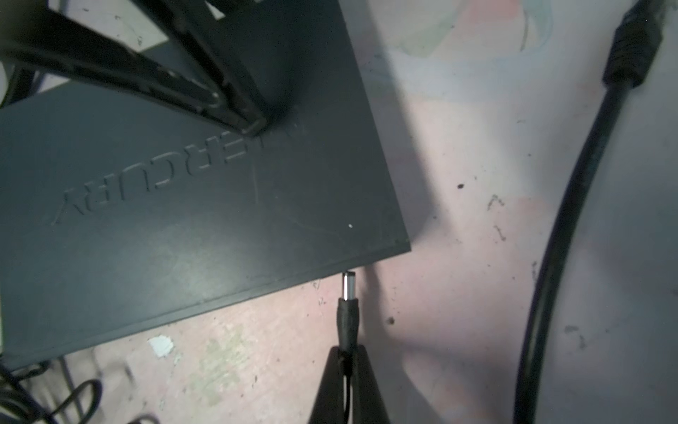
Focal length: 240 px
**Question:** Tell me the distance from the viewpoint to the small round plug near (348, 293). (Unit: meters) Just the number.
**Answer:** 0.090

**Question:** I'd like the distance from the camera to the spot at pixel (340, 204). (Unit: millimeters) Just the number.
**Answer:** 89

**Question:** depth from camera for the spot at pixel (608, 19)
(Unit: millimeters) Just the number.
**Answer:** 102

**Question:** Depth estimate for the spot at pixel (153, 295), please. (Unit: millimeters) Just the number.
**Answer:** 95

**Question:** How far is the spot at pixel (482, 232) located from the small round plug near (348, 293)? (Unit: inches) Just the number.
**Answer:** 2.4

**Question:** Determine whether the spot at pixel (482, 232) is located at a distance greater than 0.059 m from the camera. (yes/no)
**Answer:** yes

